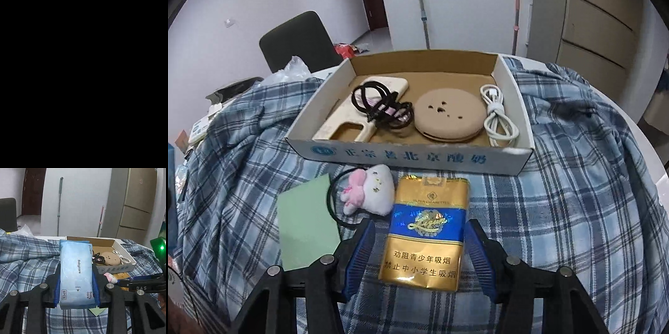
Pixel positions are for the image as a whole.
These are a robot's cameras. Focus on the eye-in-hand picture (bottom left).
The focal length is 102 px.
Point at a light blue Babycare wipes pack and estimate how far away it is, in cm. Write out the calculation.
Location: (76, 274)
Opposite edges: (60, 275), (92, 273)
Apparent span = √((92 - 60)² + (275 - 273)²) = 32 px
Actual span ≈ 3.2 cm
Distance from the camera = focal length × actual span / apparent span = 102 × 3.2 / 32 = 10.2 cm
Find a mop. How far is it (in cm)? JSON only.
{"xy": [59, 206], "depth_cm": 134.6}
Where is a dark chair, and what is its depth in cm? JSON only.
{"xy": [1, 213], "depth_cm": 74.8}
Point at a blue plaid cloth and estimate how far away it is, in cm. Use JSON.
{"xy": [2, 269], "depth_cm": 21.6}
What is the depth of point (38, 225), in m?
2.851
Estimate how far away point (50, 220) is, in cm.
141.3
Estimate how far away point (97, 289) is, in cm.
7.7
